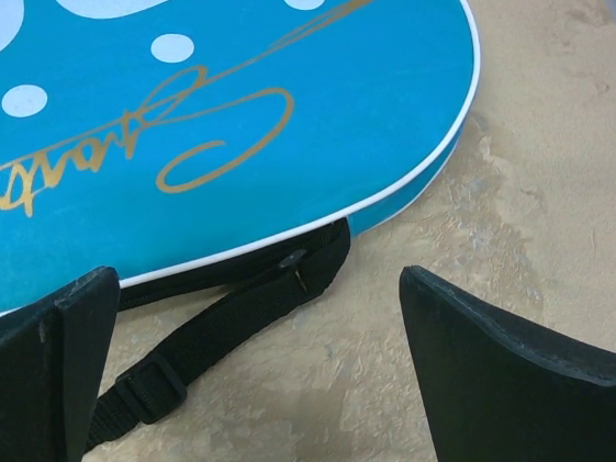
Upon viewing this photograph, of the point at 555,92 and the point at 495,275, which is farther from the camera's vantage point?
the point at 555,92

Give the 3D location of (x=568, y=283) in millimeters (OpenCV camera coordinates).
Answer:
(117, 24, 227)

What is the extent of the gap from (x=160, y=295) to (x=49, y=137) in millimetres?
75

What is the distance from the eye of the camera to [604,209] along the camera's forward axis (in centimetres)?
24.7

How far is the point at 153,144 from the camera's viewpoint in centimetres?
18.2

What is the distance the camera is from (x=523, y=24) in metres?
0.297

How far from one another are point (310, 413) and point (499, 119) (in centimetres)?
18.1

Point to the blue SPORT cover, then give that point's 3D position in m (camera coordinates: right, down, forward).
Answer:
(119, 99), at (-0.077, -0.054, 0.188)

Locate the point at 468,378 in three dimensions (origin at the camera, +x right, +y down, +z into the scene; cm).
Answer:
(3.4, 3.1, 10.4)

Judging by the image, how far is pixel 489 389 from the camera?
0.096 m

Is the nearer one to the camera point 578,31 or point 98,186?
point 98,186

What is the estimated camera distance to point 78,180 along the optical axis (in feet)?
0.559

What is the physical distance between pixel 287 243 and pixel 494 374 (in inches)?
4.00

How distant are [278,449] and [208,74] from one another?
0.505 ft

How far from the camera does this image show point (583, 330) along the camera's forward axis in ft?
0.716

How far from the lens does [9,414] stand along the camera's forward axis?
0.081 m

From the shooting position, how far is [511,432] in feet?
0.286

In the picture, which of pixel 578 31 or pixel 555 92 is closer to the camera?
pixel 555 92
